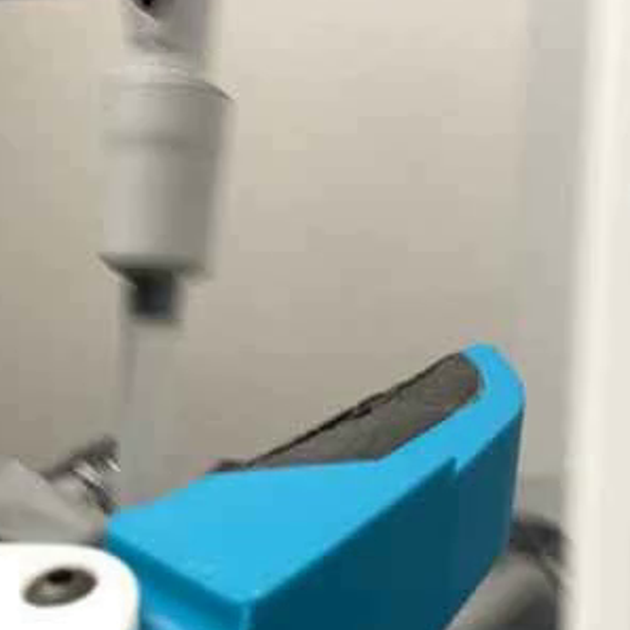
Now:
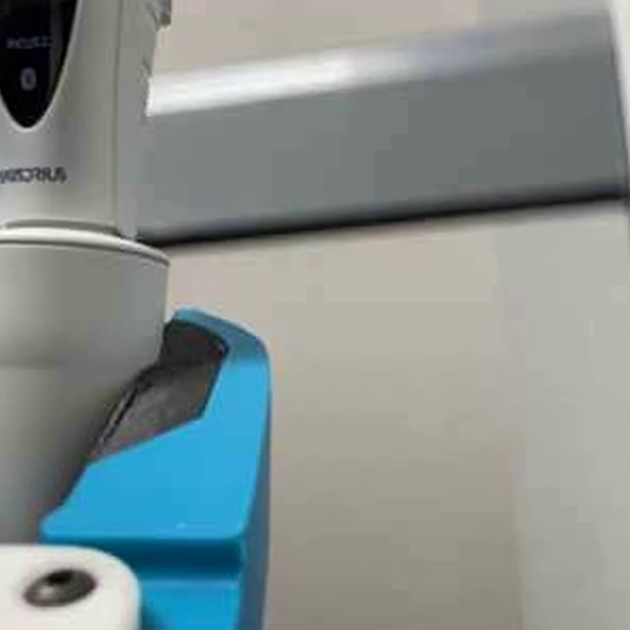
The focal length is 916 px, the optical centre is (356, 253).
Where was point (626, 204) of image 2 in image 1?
out of view
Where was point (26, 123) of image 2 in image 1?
moved
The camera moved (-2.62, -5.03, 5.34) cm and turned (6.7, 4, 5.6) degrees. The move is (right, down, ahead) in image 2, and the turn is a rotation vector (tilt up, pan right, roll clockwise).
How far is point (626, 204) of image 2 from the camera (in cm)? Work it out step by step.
Match in image 1: out of view, so can't triangulate
Depth: about 23.6 cm
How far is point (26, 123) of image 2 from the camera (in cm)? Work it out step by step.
Match in image 1: it moved, so can't triangulate
Depth: about 11.1 cm
